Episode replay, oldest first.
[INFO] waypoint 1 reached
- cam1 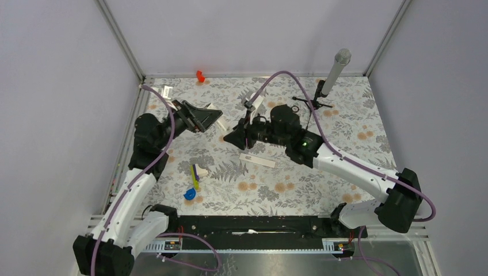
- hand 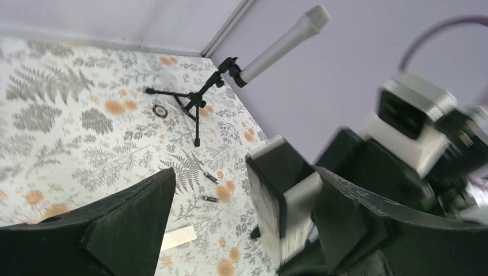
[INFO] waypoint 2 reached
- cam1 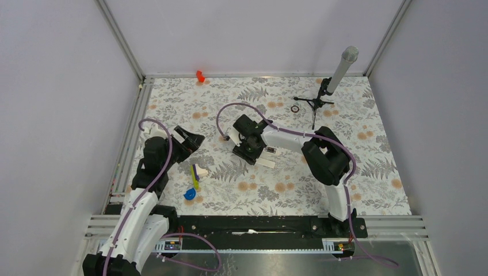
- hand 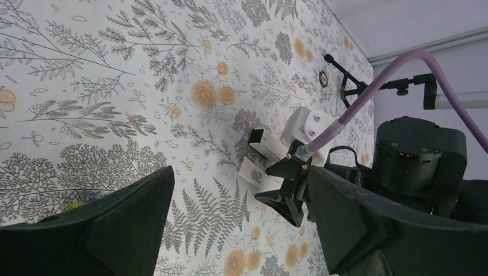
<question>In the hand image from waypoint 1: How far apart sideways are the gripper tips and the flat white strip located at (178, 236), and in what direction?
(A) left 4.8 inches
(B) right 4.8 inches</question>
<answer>(A)</answer>
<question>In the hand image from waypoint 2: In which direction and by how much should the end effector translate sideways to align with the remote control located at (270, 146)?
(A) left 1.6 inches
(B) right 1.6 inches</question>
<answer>(B)</answer>
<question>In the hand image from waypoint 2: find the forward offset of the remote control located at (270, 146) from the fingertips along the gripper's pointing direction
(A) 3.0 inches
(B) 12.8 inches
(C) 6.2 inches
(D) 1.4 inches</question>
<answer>(C)</answer>
